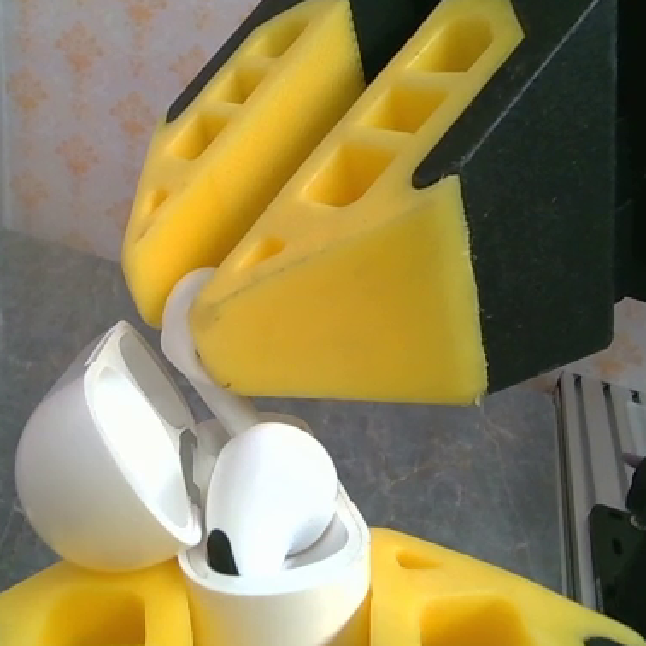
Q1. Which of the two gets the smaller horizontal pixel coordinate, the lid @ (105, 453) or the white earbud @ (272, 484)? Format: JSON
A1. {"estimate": "the lid"}

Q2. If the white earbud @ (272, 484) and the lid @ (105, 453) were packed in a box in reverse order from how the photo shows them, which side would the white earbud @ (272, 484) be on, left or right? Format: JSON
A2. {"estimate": "left"}

